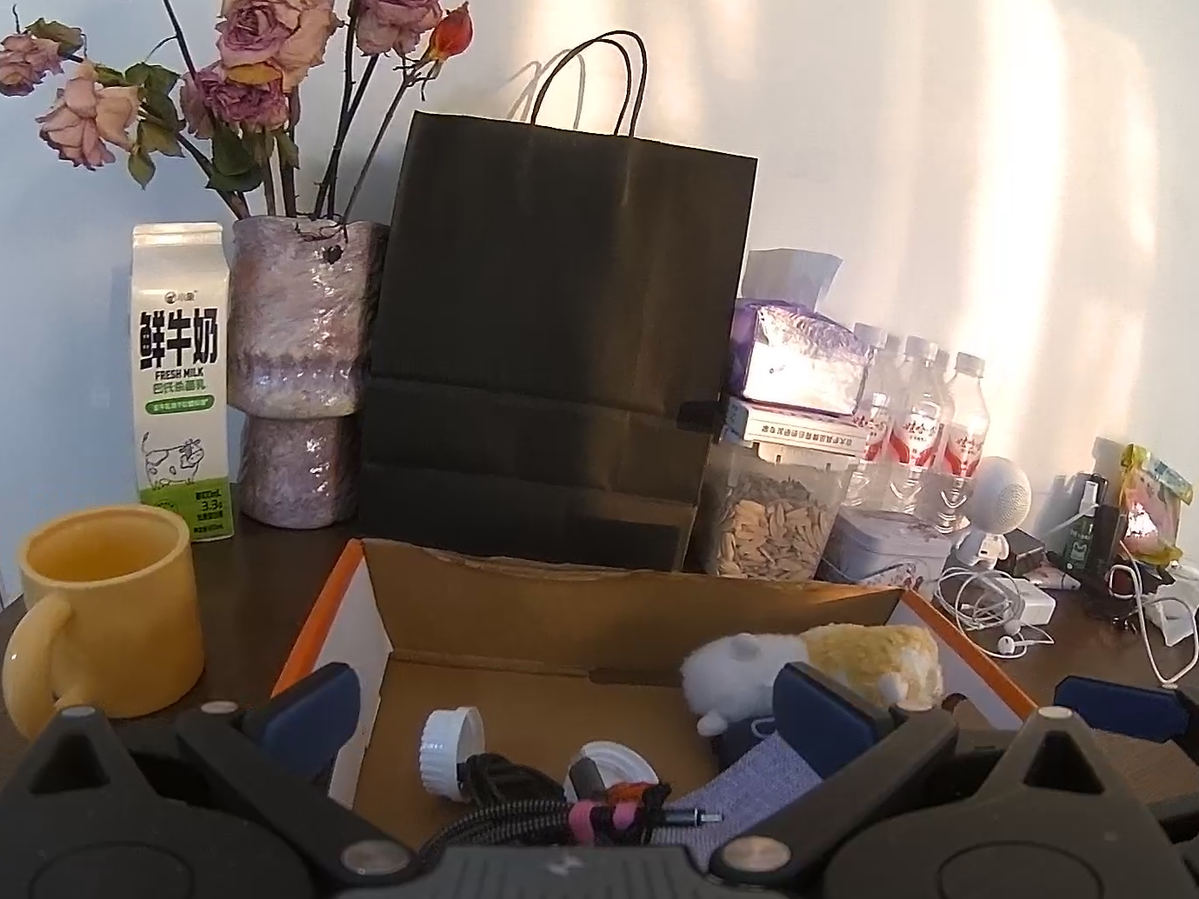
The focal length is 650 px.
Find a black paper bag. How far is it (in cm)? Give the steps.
Location: (555, 322)
Edge pixels: (378, 314), (721, 372)
Size in pixels = √((721 − 378)² + (372 − 314)²) = 348 px
Physical size ≈ 25.0 cm
Depth = focal length × physical size / size in pixels = 650 × 25.0 / 348 = 46.7 cm
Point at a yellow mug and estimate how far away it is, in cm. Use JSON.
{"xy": [110, 635], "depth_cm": 23.3}
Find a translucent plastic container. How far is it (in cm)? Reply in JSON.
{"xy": [768, 506], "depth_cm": 48.7}
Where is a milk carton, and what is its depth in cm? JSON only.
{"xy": [178, 259], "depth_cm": 36.5}
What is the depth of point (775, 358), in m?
0.431
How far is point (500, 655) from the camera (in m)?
0.351
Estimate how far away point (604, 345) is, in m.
0.451
